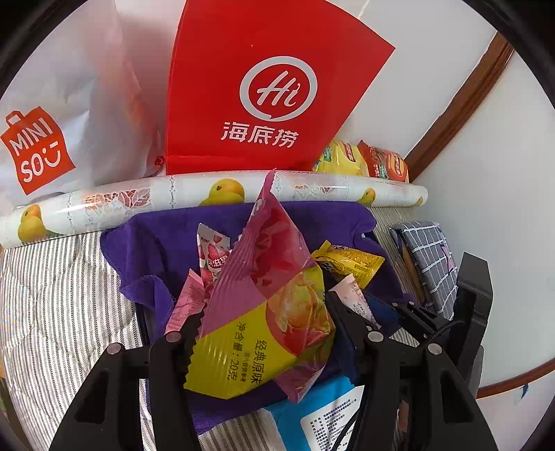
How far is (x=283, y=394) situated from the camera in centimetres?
15.2

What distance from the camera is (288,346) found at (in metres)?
0.081

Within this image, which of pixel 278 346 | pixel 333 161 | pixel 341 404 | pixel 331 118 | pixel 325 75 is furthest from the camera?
pixel 333 161

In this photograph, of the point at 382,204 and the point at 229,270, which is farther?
the point at 382,204

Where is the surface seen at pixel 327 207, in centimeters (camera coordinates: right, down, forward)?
(7.9, -4.9, 30.4)

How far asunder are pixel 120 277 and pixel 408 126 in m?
0.709

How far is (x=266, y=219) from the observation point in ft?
0.343

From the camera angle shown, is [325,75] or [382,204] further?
[382,204]

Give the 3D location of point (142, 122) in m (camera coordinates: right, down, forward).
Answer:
(-0.153, -0.138, 0.184)

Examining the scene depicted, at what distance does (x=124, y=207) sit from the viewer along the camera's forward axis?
0.577 feet

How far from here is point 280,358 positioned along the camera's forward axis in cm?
7.8

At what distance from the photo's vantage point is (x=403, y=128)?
0.452 metres

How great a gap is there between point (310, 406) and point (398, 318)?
0.132m

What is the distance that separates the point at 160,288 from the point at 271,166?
0.216 metres

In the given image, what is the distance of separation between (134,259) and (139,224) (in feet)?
0.127

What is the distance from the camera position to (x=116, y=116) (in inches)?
5.40

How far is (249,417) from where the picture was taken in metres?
0.161

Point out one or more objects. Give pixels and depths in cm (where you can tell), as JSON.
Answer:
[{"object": "purple towel", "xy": [167, 239], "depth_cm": 21.1}, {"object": "white Miniso bag", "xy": [52, 114]}]
